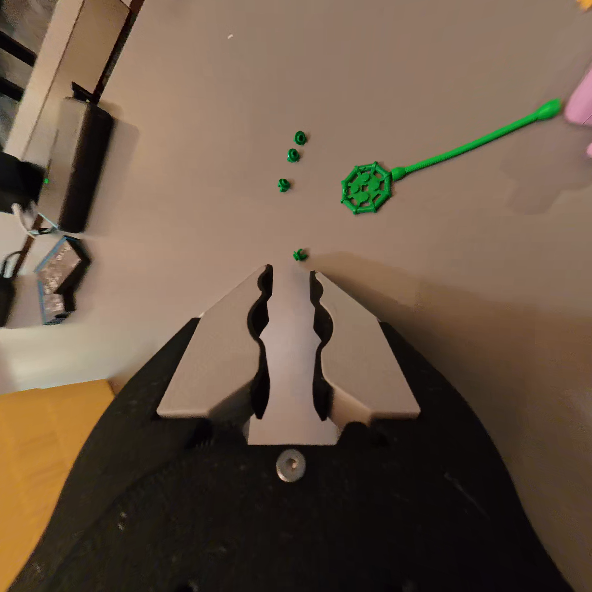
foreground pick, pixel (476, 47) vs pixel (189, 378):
pixel (189, 378)
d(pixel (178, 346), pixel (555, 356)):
6.2in
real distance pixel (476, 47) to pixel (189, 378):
7.7in
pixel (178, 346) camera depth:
3.3in
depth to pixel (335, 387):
2.7in
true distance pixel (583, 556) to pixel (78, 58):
22.2in
